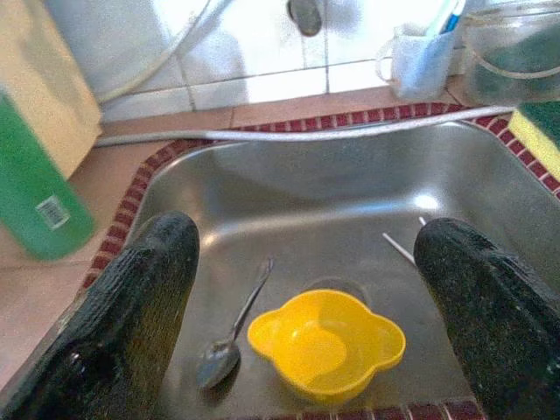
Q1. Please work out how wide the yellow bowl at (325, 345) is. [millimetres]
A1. 109 mm.

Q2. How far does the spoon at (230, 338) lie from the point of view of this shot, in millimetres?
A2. 405 mm.

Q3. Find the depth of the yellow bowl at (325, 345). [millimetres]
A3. 367 mm.

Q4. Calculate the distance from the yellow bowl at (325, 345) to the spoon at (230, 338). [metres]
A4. 0.112 m.

